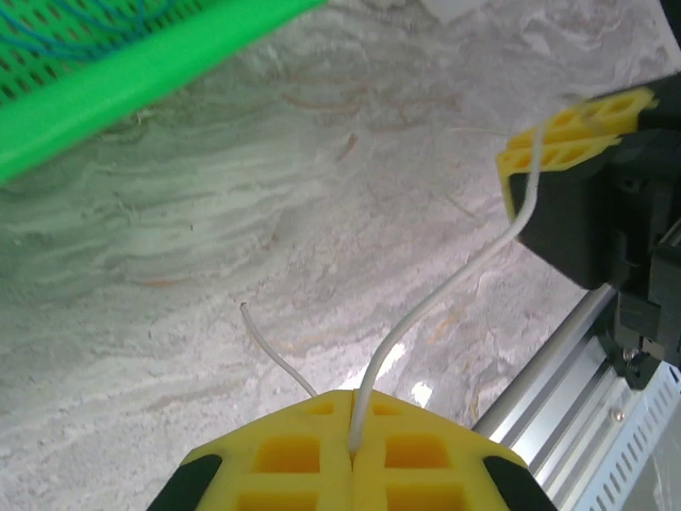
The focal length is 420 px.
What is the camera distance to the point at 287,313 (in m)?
0.23

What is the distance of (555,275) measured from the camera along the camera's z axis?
12.99 inches

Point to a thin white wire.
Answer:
[447, 282]

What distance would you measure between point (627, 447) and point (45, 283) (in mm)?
415

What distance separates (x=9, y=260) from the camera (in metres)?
0.18

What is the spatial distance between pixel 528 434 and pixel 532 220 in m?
0.19

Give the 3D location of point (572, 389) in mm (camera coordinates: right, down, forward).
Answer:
(174, 102, 317)

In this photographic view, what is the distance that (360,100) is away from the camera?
0.893 feet

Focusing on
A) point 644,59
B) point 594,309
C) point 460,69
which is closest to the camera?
point 460,69

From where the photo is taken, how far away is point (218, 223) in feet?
0.72

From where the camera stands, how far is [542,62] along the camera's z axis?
0.37m

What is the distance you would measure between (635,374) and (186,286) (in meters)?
0.36

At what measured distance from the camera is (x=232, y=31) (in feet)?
0.44

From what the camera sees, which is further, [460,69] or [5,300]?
[460,69]

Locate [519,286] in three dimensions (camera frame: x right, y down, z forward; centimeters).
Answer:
(12.9, 2.3, 30.9)

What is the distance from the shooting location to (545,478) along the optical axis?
0.29 metres

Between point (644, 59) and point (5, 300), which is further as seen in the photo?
point (644, 59)
